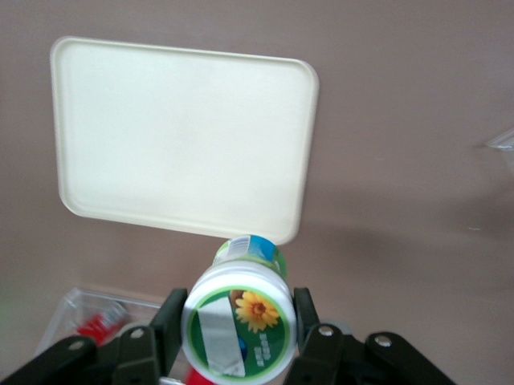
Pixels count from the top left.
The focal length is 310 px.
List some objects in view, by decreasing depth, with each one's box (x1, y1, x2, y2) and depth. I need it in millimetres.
clear plastic container: [35, 288, 190, 385]; 566 mm
red bottle: [76, 302, 127, 346]; 522 mm
white rectangular tray: [51, 37, 318, 244]; 460 mm

